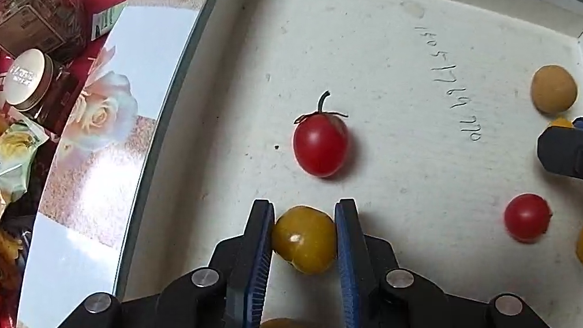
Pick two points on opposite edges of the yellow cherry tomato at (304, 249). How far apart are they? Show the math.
Real size ≈ 2.3 cm
Endpoints: (304, 205), (304, 274)
Apparent size = 274 - 205 = 69 px
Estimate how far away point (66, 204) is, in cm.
14.2
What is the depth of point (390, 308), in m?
0.072
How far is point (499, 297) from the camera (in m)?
0.066
